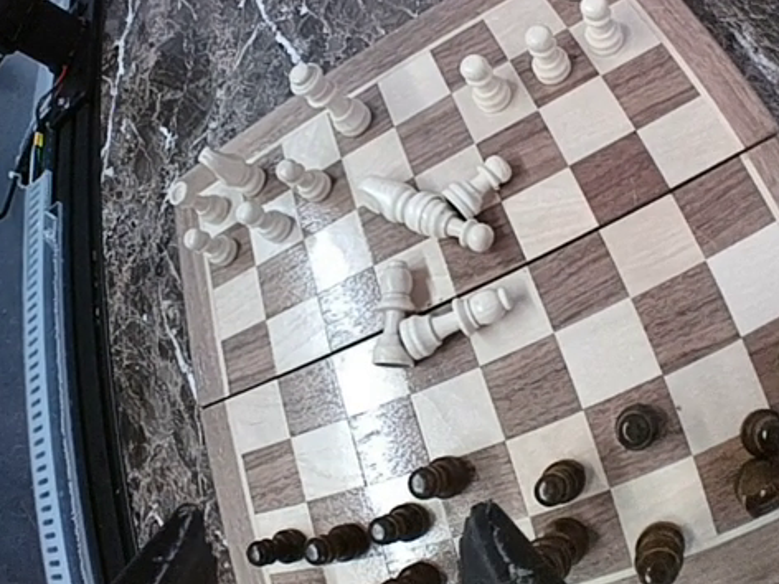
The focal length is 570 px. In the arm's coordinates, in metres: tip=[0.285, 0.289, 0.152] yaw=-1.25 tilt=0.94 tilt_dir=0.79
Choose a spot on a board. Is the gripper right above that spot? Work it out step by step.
Board: pixel (667, 244)
Where the gripper would land: (506, 484)
Gap right in the image ≈ 0.068 m
Gap up in the image ≈ 0.078 m
Image right, in the arm's axes = (cos(yaw), sin(yaw)) = (cos(-1.25), sin(-1.25)) = (0.315, -0.949)
Image up, in the arm's axes = (-sin(yaw), cos(yaw)) = (0.949, 0.315)
Move = gap right × image right + gap up × image up = 0.068 × (0.315, -0.949) + 0.078 × (0.949, 0.315) = (0.095, -0.040) m
Goal = tip + move = (0.285, 0.289) + (0.095, -0.040) = (0.380, 0.249) m
Distance to move = √(0.095² + (-0.040)²) = 0.103 m
Lined up (within 0.02 m)? 0.103 ≥ 0.02, so no
